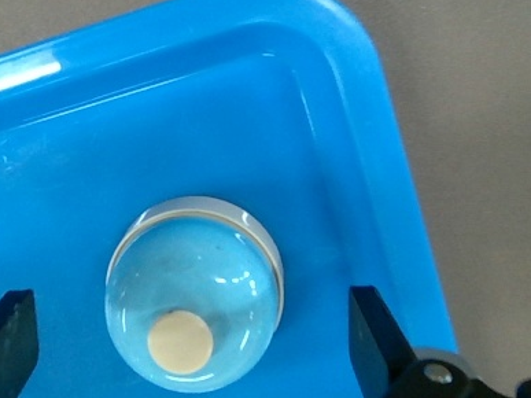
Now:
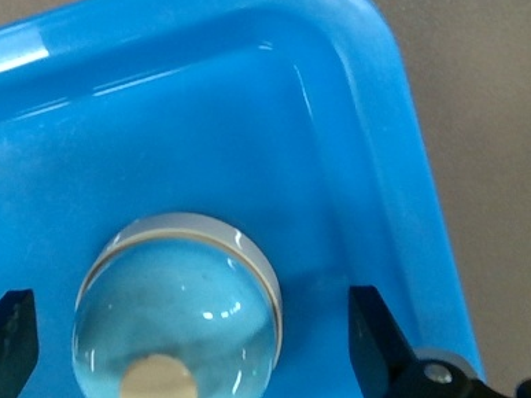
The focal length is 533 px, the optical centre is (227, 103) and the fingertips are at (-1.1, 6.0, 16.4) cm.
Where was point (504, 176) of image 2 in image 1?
[472, 163]
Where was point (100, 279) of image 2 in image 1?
[129, 252]
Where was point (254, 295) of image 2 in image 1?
[259, 264]
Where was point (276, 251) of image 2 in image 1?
[277, 228]
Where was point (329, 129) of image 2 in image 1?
[323, 125]
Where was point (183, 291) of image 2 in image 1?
[199, 260]
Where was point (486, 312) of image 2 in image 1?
[457, 282]
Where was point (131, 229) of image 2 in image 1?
[154, 210]
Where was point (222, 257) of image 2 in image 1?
[232, 232]
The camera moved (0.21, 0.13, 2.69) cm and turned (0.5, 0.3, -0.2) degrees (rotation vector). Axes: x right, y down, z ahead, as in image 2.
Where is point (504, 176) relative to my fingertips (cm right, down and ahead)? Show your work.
Match in image 1: (472, 163)
Lens distortion: small
Without the rotation = (472, 163) rotated by (-0.5, -0.3, 0.2) degrees = (469, 168)
Shift in x = 469 - 504 = -35 px
Pixels from centre = 469 - 227 = 242 px
Depth = (focal length * move right - pixels from centre * move ahead) / shift = (533 * 0.21 - 242 * 2.69) / (-35) = (111.93 - 650.98) / (-35) = -539.05 / (-35) = 15.4 cm
Right of the camera = (x - centre x) * depth / focal length = (504 - 227) * 15.4 / 533 = 8.0 cm
Down from the camera = (y - centre y) * depth / focal length = (176 - 103) * 15.4 / 533 = 2.1 cm
Offset = (right, down, depth) - fingertips = (8.0, 2.1, 15.4) - (-1.1, 6.0, 16.4) = (9.1, -3.9, -1.0) cm
Between the fingers? no
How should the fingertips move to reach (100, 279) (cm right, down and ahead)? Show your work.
Match in image 1: (129, 252)
Lens distortion: small
Without the rotation = (129, 252) rotated by (-0.5, -0.3, 0.2) degrees = (125, 257)
Shift in x = 125 - 100 = 25 px
Pixels from centre = 125 - 227 = -102 px
Depth = (focal length * move right - pixels from centre * move ahead) / shift = (533 * 0.21 - (-102) * 2.69) / 25 = (111.93 - (-274.38)) / 25 = 386.31 / 25 = 15.5 cm
Right of the camera = (x - centre x) * depth / focal length = (100 - 227) * 15.5 / 533 = -3.7 cm
Down from the camera = (y - centre y) * depth / focal length = (279 - 103) * 15.5 / 533 = 5.1 cm
Offset = (right, down, depth) - fingertips = (-3.7, 5.1, 15.5) - (-1.1, 6.0, 16.4) = (-2.6, -0.9, -0.9) cm
Between the fingers? maybe
